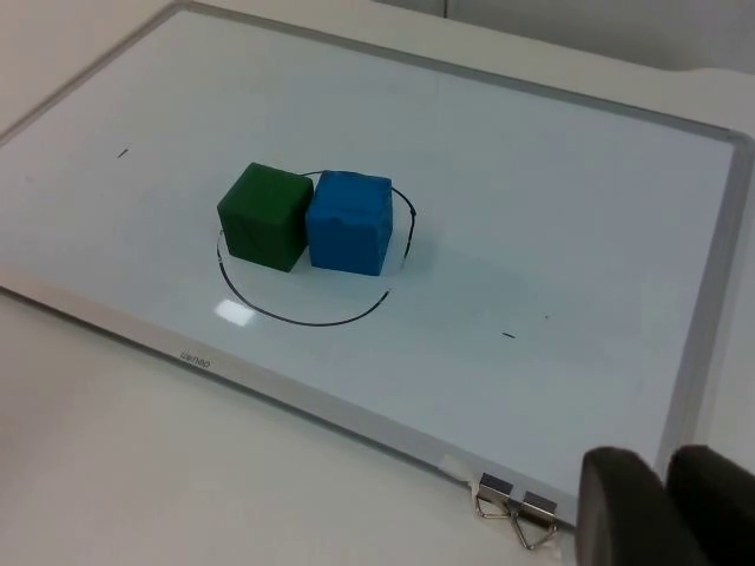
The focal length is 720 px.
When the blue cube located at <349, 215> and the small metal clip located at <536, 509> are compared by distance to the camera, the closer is the small metal clip.
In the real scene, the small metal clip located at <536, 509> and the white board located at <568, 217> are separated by 0.241 meters, point to point.
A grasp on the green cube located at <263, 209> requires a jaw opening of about 0.060 meters.
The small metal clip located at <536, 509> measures 0.023 meters across.
